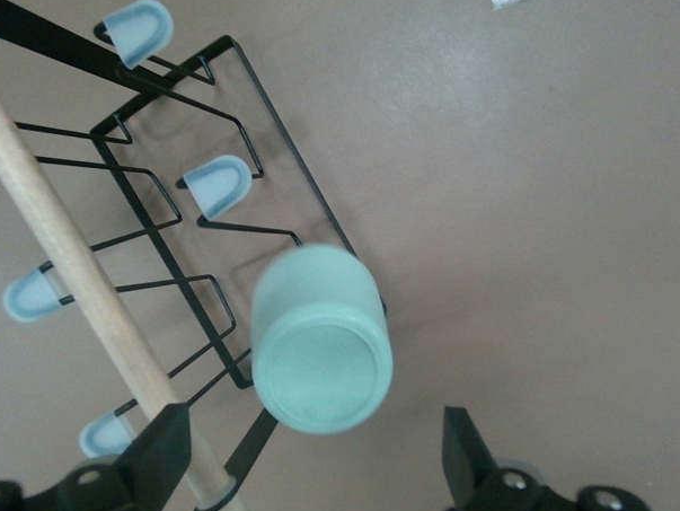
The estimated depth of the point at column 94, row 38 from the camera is 13.0 inches.
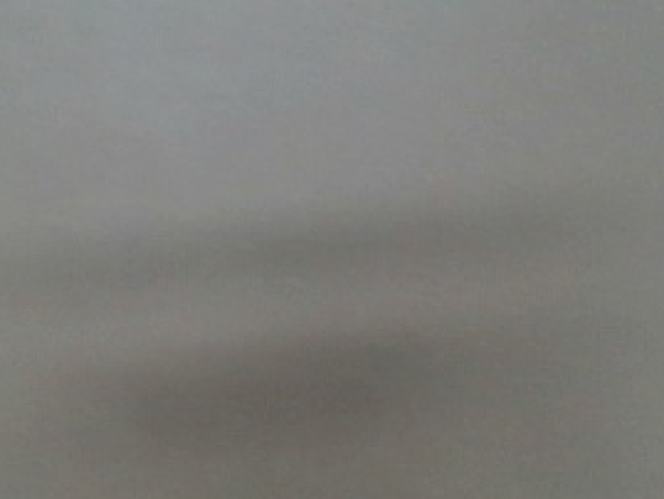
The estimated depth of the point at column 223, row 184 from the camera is 21.1 inches.
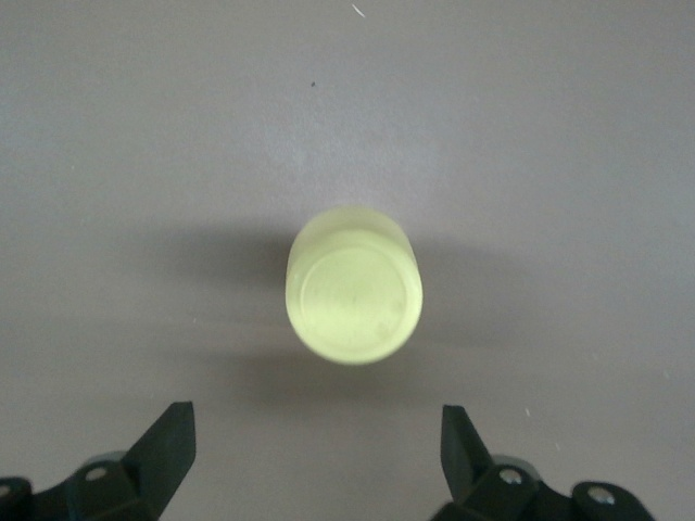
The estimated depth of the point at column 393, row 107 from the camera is 9.4 inches.
